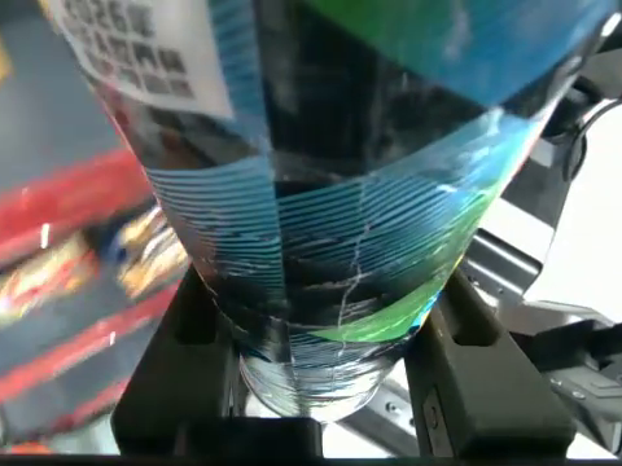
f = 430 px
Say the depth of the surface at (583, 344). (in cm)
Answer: 31.4
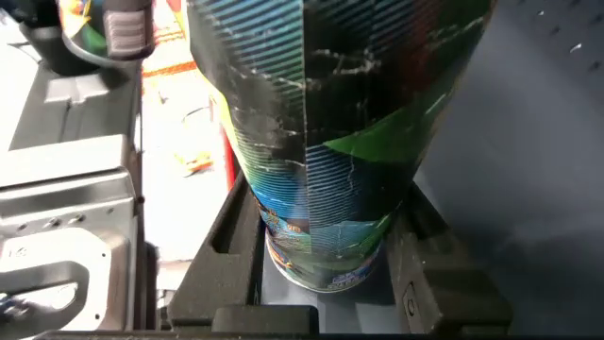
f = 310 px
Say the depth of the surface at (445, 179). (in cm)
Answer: 22.1
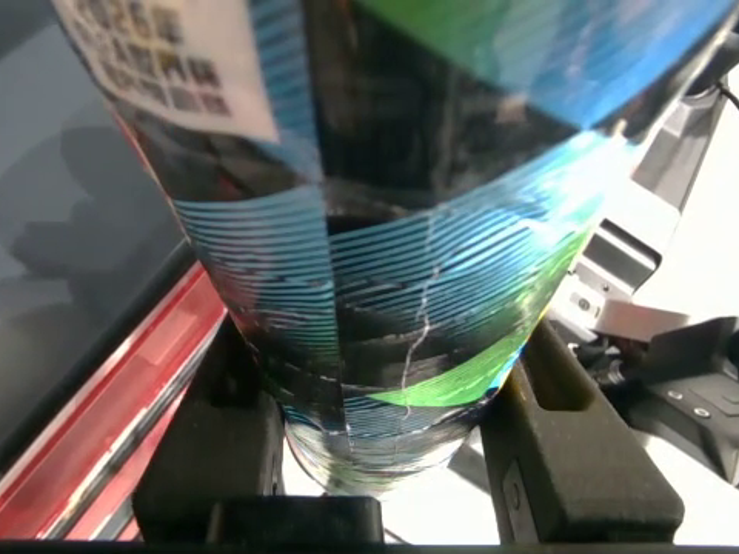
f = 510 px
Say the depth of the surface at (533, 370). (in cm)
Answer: 9.3
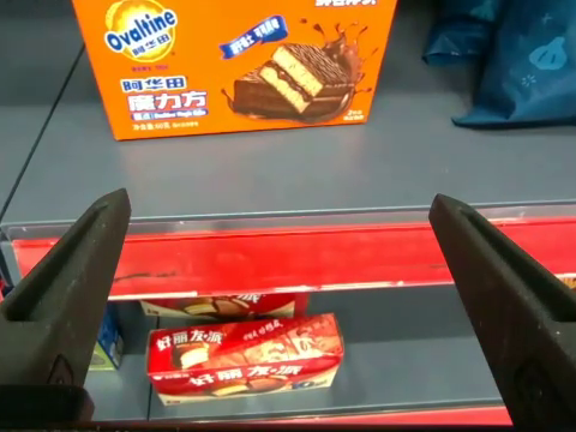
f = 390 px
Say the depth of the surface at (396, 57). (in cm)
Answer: 34.5
